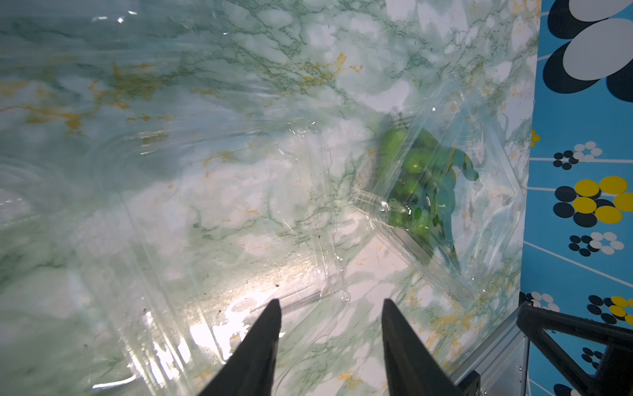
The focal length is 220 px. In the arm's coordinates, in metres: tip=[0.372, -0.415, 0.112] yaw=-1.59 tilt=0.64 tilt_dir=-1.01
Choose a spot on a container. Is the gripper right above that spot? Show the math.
Container: at (460, 174)
Where the gripper would land: (264, 242)
Error right in the picture ≈ 0.256 m
Error up in the picture ≈ 0.038 m
Picture right, in the arm's axes = (cos(yaw), sin(yaw)) = (cos(-1.59), sin(-1.59)) = (-0.019, -1.000)
Picture up, in the arm's axes = (-sin(yaw), cos(yaw)) = (1.000, -0.019)
Move = error right · picture right + error up · picture up = 0.256 · (-0.019, -1.000) + 0.038 · (1.000, -0.019) = (0.033, -0.257) m
Goal = tip + move = (0.372, -0.415) + (0.033, -0.257) = (0.405, -0.672) m
Length of the move = √(0.033² + (-0.257)²) = 0.259 m
Lined up (within 0.02 m)? 0.259 ≥ 0.02, so no
